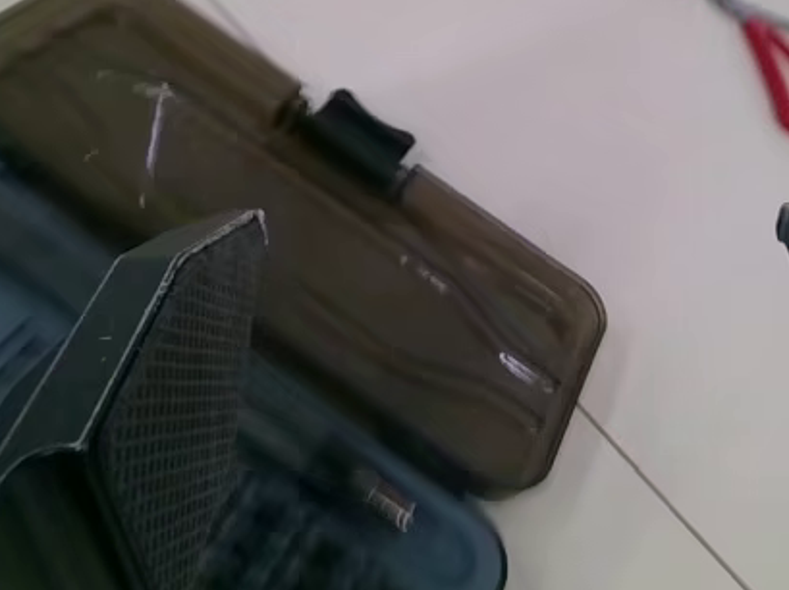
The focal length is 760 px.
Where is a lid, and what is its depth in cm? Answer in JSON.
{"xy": [419, 309], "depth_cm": 23.0}
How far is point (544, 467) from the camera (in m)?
0.206
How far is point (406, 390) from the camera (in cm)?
20.9
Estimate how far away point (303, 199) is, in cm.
23.8
